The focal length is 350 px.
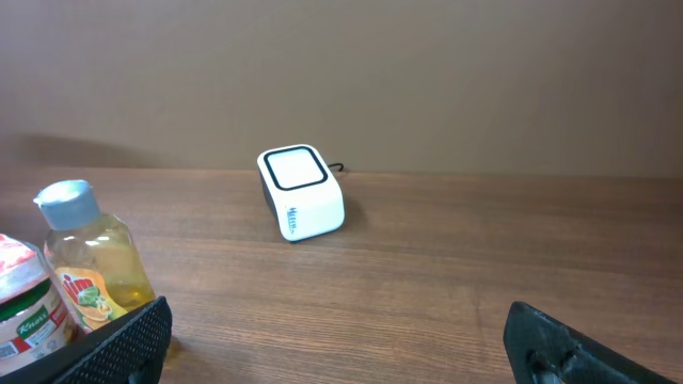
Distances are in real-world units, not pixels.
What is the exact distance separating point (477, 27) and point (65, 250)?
1.784 ft

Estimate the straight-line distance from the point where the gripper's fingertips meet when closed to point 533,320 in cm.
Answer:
4.9

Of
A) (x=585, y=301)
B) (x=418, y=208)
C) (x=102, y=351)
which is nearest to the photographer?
(x=102, y=351)

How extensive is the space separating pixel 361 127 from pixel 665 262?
432 millimetres

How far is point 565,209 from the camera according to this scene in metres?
0.487

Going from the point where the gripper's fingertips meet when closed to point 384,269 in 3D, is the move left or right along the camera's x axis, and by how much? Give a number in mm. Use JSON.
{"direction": "right", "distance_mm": 53}

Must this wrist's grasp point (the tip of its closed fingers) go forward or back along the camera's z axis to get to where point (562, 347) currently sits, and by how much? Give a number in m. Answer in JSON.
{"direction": "back", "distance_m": 0.024}

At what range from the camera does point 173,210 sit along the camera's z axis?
0.544m

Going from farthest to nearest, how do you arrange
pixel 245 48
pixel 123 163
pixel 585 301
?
pixel 123 163 → pixel 245 48 → pixel 585 301

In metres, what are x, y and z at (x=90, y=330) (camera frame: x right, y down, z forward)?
(-0.195, 0.110, 0.270)

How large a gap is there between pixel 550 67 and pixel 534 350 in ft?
1.791

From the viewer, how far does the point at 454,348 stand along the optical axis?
0.296 metres

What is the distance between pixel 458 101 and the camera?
0.550 m

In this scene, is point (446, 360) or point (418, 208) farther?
point (418, 208)

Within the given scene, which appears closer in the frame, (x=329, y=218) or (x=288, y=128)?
(x=329, y=218)

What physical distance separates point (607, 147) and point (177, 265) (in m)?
0.655

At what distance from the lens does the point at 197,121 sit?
0.645 meters

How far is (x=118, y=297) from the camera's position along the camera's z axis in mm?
262

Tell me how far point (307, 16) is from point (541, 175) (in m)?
0.463

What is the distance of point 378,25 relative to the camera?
51.6 centimetres

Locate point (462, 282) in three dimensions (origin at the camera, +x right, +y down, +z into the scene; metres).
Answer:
(0.133, 0.097, 0.368)

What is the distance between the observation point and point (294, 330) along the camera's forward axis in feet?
1.054

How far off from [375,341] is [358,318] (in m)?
0.031

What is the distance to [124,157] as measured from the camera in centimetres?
71.3

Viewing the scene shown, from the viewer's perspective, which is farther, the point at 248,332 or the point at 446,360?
the point at 248,332

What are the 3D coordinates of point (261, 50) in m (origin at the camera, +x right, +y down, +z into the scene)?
(-0.124, -0.230, 0.564)

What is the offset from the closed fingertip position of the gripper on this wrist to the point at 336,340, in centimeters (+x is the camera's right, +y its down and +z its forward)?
(-0.1, 9.9, 21.3)
